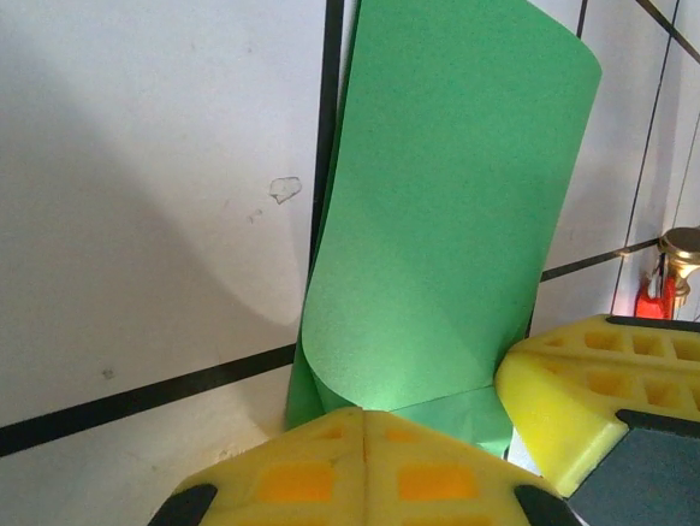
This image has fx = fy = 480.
Not the pixel distance, the real one: how far is pixel <253, 332> from pixel <632, 502>?
[1] 12 centimetres
[2] 6 centimetres
[1]
Of the two, pixel <301, 94> and the paper seen at <449, 210>, which one is farther back?
[1] pixel <301, 94>
[2] the paper seen at <449, 210>
[2]
Checking: how far is pixel <375, 372> from my camera right now?
[1] 11 centimetres
[2] 15 centimetres
[3] 7 centimetres
[1]
Compare pixel <571, 281> with pixel <396, 470>: which one is closer to the camera?
[1] pixel <396, 470>
[2] pixel <571, 281>
[1]
